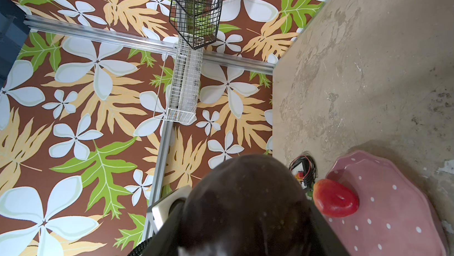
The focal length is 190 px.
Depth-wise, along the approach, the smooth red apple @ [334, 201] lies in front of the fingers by 0.158 meters.
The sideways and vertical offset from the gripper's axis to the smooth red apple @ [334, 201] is 0.162 meters right and 0.188 meters down.
